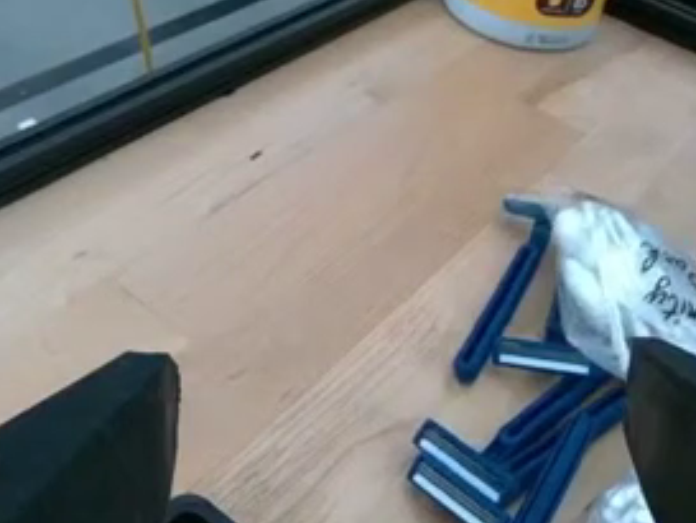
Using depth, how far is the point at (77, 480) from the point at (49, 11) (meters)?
approx. 2.282 m
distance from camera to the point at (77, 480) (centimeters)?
approx. 7.3 cm
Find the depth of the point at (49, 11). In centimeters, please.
approx. 211.4 cm
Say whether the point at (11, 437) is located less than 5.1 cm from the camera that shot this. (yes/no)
no
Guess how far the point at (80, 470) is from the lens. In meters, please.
approx. 0.073 m
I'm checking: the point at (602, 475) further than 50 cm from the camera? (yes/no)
no
